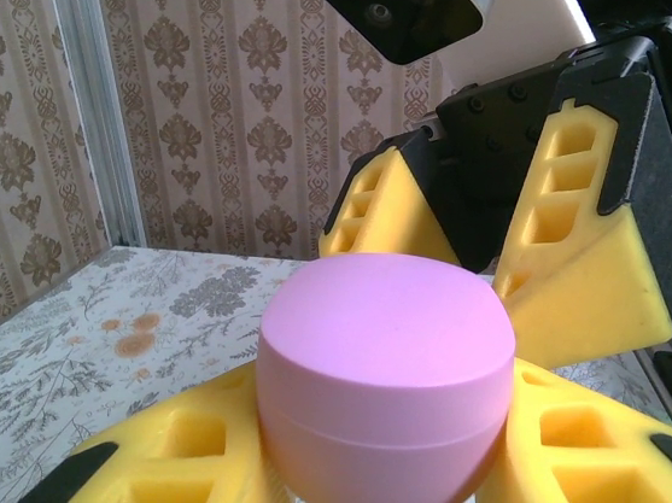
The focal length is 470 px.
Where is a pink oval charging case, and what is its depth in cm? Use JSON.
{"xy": [386, 358], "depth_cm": 5.8}
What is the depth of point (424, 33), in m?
0.145
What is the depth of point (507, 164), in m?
0.163
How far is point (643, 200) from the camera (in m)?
0.093
